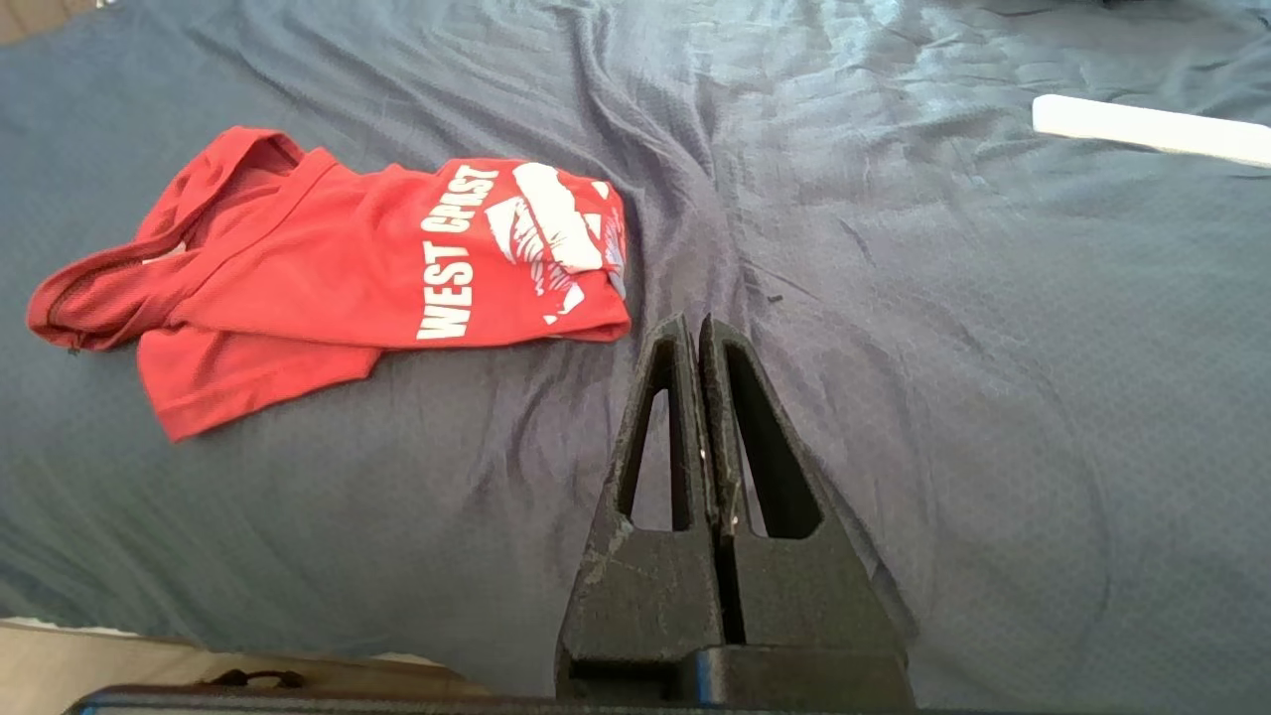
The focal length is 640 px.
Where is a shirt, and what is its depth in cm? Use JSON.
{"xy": [328, 268], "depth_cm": 36.4}
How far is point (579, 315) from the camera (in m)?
0.336
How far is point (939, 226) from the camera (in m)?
0.423
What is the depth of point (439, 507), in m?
0.296
